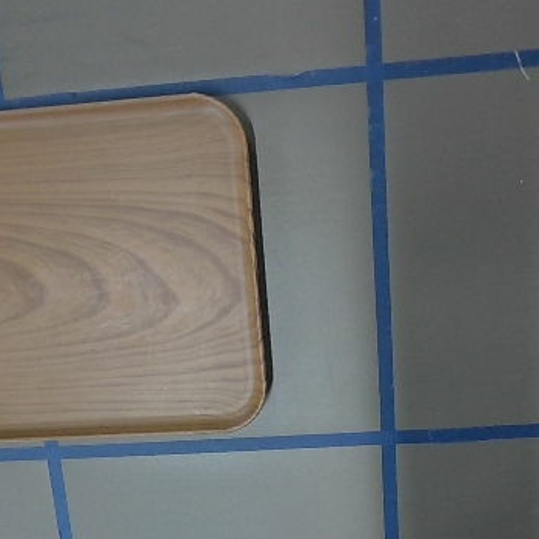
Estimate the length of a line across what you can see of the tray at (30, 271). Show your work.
Real size ≈ 21.3 cm
Opposite edges: (15, 111), (42, 437)
Size in the image = √((42 - 15)² + (437 - 111)²) = 327 px
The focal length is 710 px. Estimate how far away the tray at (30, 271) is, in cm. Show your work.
Distance = focal length · real size / size in the image = 710 · 21.3 / 327 = 46.2 cm
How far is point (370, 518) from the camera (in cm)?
51.1
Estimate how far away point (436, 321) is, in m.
0.480
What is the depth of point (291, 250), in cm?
46.8
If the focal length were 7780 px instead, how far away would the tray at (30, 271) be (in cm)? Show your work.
Distance = focal length · real size / size in the image = 7780 · 21.3 / 327 = 506.8 cm
